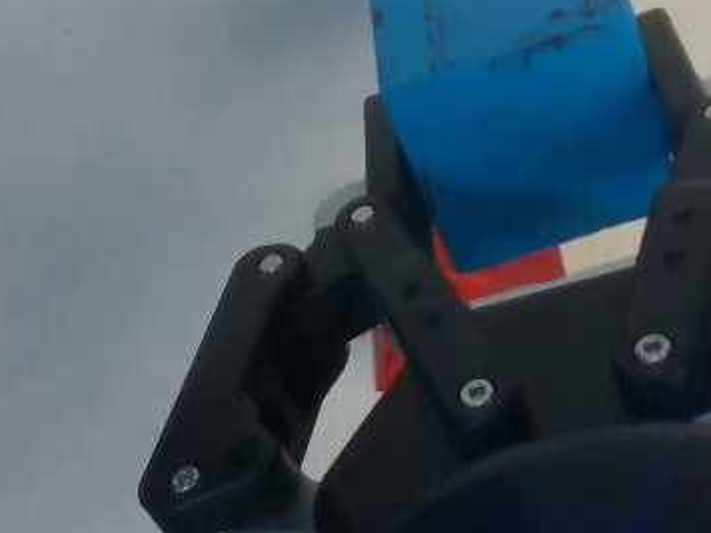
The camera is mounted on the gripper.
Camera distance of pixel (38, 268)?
407 millimetres.
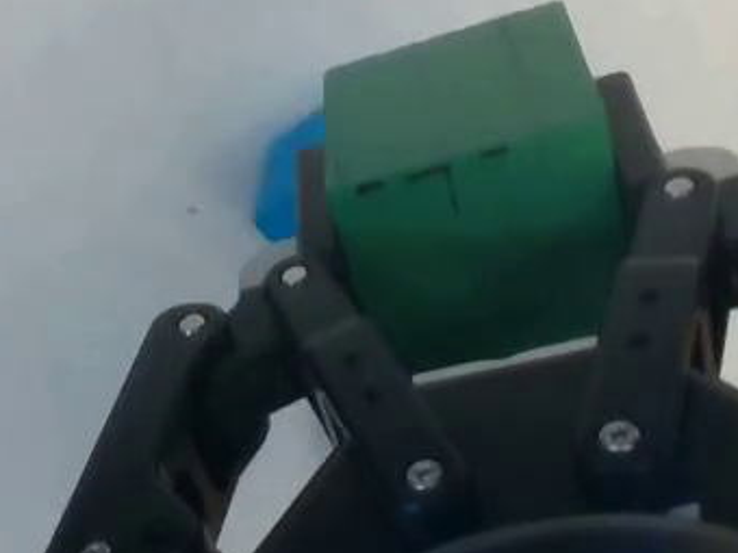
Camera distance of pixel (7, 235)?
489 millimetres.
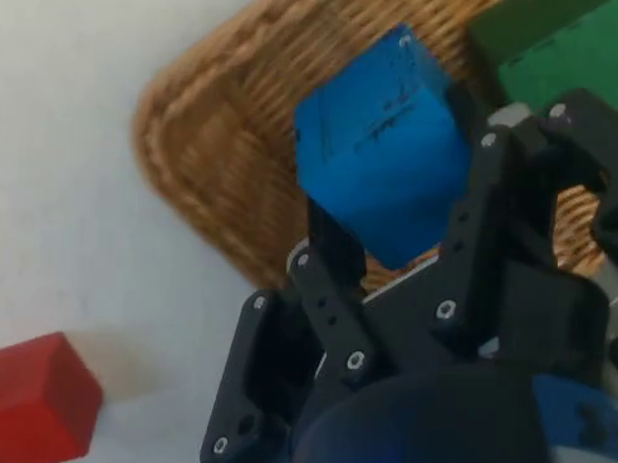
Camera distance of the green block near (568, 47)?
269 millimetres.
